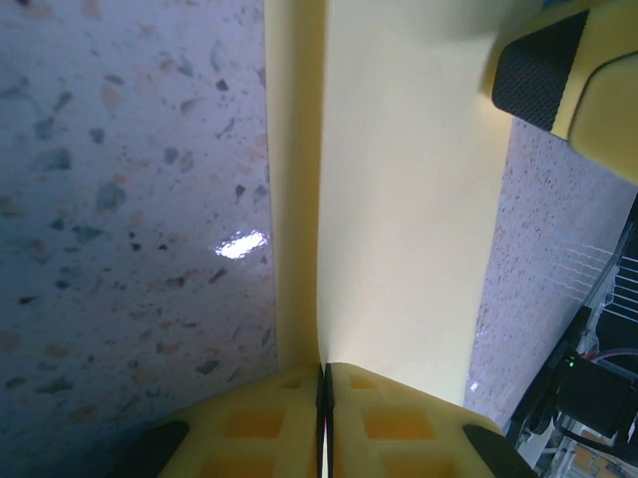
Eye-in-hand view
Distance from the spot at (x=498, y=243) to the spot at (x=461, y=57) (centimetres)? I'd say 9.1 centimetres.
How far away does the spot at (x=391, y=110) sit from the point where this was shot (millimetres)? Around 80 millimetres.
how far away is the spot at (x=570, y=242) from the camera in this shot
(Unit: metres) Depth: 0.274 metres.
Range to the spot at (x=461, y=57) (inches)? About 3.7 inches from the camera.
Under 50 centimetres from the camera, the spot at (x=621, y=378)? Yep
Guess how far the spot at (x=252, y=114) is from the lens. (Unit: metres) Roughly 0.058 metres from the viewpoint.
